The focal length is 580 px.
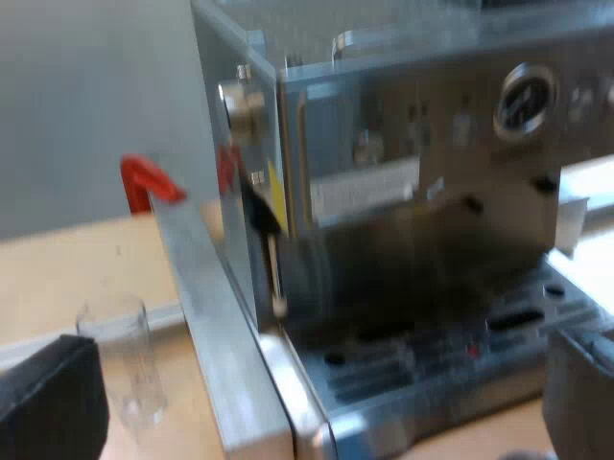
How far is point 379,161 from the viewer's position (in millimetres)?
335

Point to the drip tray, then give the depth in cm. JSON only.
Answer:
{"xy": [451, 356], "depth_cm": 48.2}

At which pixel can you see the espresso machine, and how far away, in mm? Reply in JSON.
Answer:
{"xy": [412, 182], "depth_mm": 351}

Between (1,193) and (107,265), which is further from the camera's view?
(1,193)

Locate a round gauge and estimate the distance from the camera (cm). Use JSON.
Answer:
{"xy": [526, 99], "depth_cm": 34.9}

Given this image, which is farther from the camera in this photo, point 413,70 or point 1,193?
point 1,193

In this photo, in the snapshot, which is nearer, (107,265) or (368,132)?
(368,132)

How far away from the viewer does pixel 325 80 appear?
300mm

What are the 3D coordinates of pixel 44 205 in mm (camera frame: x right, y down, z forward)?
(-429, -62, 933)

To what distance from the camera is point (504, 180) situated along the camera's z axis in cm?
37.6

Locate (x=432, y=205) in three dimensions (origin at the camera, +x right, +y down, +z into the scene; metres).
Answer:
(0.074, -0.025, 0.366)

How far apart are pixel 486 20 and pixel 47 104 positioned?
2.341 ft

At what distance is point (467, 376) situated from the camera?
46.5 centimetres

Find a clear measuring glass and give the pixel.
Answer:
(119,356)

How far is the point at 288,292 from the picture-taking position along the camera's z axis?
19.79 inches

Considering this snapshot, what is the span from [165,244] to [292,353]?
9.39 inches

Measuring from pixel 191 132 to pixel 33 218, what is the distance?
0.286 metres

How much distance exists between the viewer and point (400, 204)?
357 mm

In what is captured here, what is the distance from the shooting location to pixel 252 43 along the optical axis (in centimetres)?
33.8

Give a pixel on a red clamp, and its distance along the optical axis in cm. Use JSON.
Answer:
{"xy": [144, 182], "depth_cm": 77.5}

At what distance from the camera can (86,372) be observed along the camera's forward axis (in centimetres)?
10.8

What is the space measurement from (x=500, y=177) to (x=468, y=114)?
0.056 metres

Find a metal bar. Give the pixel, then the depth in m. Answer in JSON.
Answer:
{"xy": [206, 316], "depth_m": 0.545}
